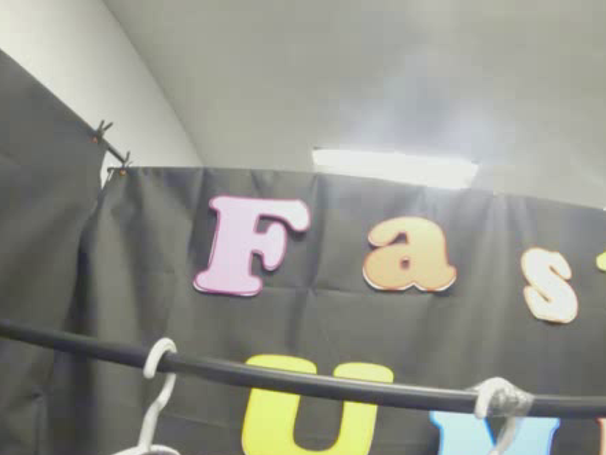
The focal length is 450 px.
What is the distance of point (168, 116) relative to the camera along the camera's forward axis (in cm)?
228.6

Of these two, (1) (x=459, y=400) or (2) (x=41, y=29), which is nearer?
(1) (x=459, y=400)

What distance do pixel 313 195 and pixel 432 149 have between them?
1842 mm

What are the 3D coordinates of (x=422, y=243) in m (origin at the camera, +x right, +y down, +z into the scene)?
(0.336, 0.041, 1.193)

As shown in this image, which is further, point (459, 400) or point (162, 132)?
point (162, 132)

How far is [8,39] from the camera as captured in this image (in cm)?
101.4

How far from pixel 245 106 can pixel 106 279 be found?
5.681ft

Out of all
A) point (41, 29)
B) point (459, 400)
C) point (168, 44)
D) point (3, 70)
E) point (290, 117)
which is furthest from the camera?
point (290, 117)

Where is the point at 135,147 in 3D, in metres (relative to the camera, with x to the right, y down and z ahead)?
(-0.706, -0.415, 1.796)

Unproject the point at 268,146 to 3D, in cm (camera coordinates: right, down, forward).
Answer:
(-20.5, -61.2, 288.9)

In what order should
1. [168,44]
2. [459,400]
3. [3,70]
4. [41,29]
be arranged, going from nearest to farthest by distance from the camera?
1. [459,400]
2. [3,70]
3. [41,29]
4. [168,44]

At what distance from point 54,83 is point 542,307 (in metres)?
1.68

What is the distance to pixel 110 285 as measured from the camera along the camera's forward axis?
1076 mm

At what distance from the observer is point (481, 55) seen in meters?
2.02

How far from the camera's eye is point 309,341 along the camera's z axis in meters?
1.02

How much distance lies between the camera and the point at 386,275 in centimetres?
113.8

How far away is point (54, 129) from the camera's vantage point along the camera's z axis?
3.736 ft

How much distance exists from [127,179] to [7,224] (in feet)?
1.61

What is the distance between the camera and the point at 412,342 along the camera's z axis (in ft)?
3.33

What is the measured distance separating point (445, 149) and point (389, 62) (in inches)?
36.25

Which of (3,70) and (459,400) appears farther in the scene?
(3,70)

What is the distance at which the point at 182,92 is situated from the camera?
7.658 ft

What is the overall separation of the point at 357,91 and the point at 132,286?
183.3 centimetres
